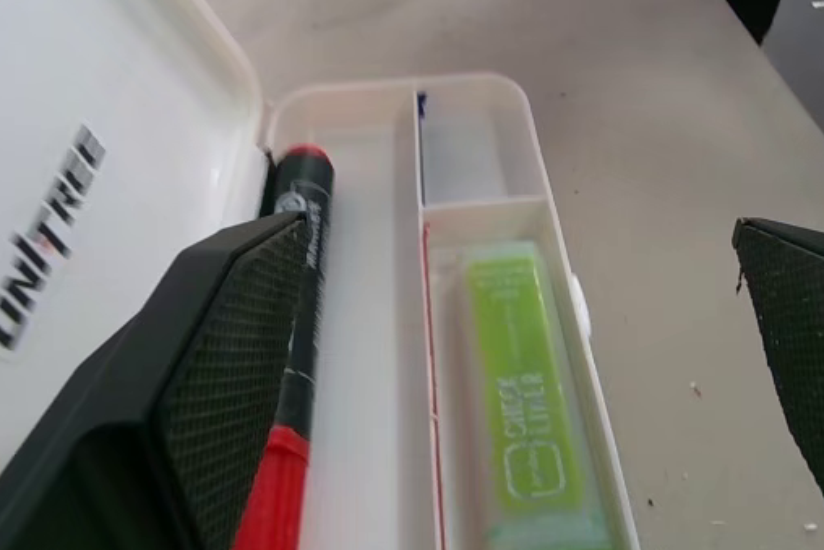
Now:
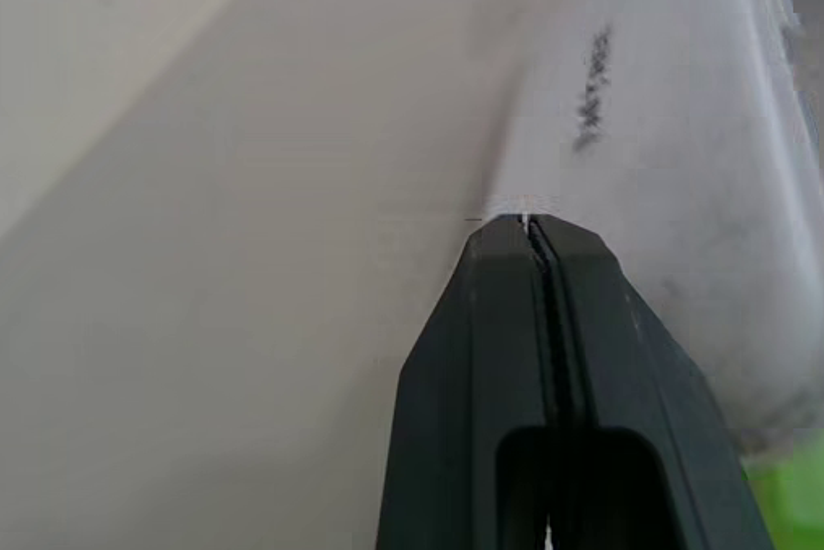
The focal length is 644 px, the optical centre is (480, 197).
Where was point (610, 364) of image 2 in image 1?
on the gripper
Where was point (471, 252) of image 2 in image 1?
on the gripper
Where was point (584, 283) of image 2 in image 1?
on the gripper
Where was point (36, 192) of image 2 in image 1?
out of view
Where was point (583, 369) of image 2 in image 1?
on the gripper
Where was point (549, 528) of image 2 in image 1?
on the gripper
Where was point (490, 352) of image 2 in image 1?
on the gripper
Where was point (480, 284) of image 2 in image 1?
on the gripper
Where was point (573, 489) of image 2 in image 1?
on the gripper
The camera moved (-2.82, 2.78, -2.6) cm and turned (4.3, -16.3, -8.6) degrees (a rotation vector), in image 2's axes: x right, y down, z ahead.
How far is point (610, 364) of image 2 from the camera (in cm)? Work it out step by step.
In image 1: it moves with the camera, so can't triangulate
Depth ≈ 6.2 cm
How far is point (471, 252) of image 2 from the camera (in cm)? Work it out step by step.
In image 1: it moves with the camera, so can't triangulate
Depth ≈ 8.0 cm
